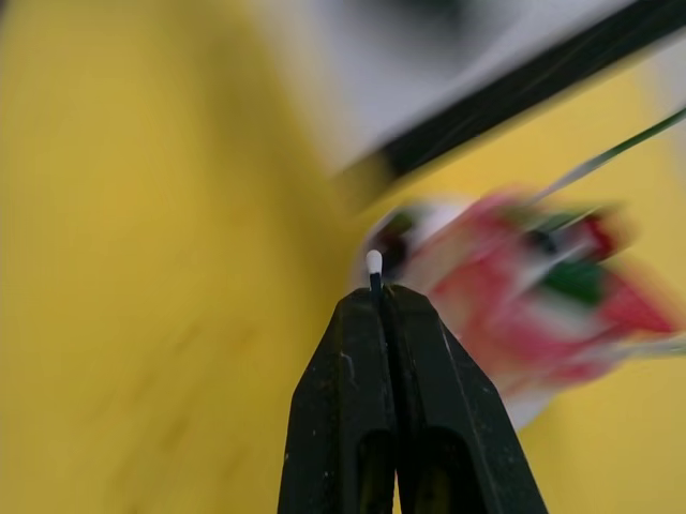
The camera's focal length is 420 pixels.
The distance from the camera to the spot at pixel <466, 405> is 6 centimeters.
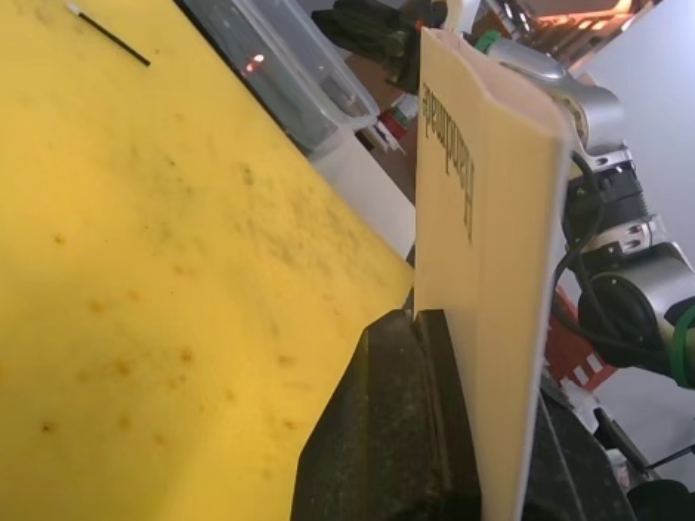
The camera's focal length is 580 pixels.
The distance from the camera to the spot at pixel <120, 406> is 18 centimeters.
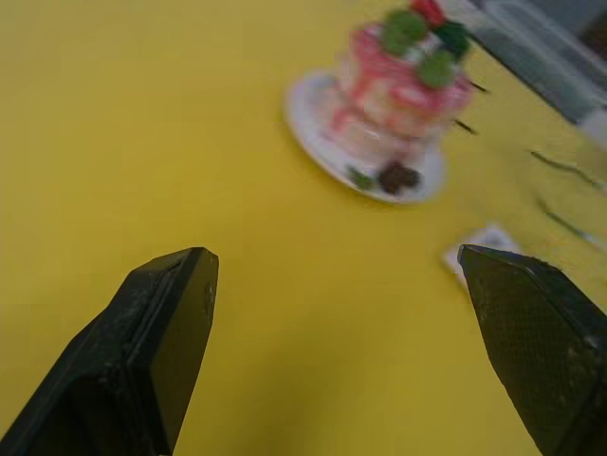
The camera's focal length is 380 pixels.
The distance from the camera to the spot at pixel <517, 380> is 8 centimeters.
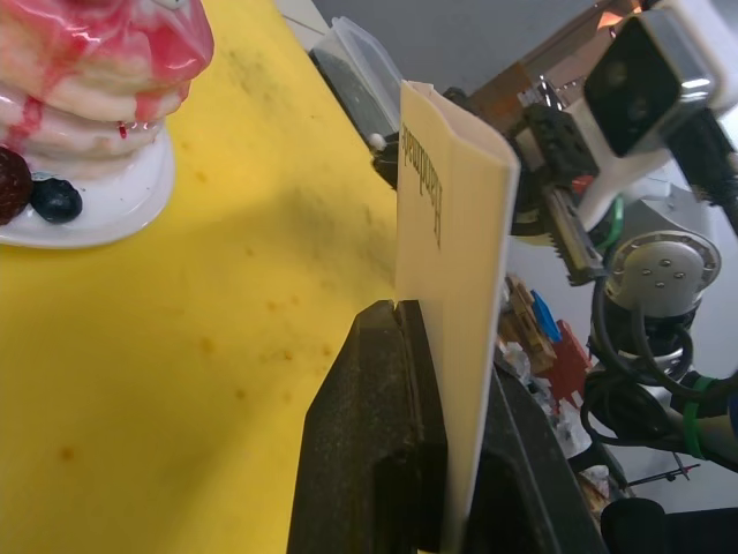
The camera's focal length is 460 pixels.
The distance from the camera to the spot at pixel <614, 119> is 18 centimeters.
